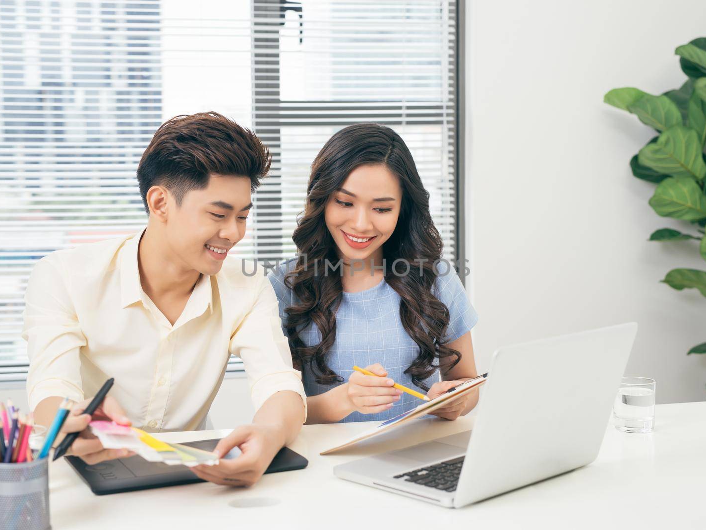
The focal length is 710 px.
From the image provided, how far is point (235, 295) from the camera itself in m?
1.63

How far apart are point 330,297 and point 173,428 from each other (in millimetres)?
519

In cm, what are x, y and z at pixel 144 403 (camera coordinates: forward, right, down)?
(162, -47, 31)

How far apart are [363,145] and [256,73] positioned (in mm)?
1329

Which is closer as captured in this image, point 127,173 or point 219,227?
point 219,227

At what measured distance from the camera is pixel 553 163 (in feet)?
9.85

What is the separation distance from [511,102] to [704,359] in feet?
4.71

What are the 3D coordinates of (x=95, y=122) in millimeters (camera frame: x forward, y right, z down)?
(2886, -1042, -577)

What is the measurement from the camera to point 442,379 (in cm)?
211

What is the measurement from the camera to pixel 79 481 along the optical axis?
1.14 meters

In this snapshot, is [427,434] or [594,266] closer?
[427,434]

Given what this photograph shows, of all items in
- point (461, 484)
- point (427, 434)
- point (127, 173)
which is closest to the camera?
point (461, 484)

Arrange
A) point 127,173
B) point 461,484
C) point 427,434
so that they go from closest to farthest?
point 461,484 → point 427,434 → point 127,173

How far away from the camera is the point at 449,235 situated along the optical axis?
10.2 ft

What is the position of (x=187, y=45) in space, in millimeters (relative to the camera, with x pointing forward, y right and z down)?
(2935, -683, -901)

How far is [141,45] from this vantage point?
292 centimetres

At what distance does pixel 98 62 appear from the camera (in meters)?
2.87

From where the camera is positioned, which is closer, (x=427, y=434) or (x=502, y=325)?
(x=427, y=434)

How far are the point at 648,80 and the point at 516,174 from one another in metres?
0.70

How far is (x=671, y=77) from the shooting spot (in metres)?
3.03

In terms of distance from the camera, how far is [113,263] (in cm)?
161

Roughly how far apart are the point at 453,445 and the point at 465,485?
288 mm

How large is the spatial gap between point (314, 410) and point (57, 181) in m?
1.73
